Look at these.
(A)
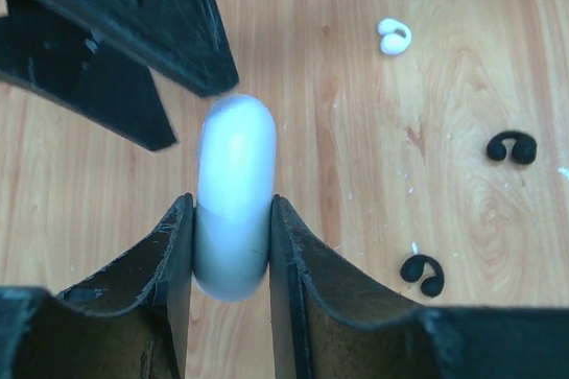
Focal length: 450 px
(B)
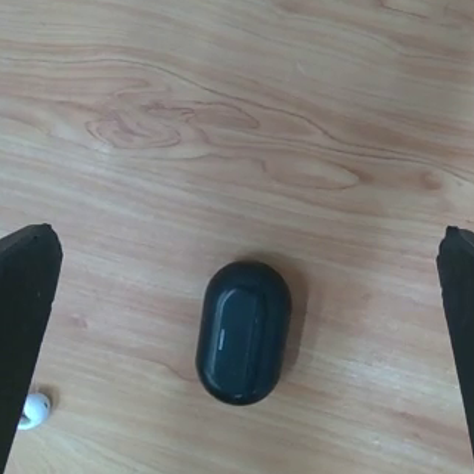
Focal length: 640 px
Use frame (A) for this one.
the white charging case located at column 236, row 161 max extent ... 6.3 centimeters
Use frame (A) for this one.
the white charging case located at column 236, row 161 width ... 2.2 centimeters
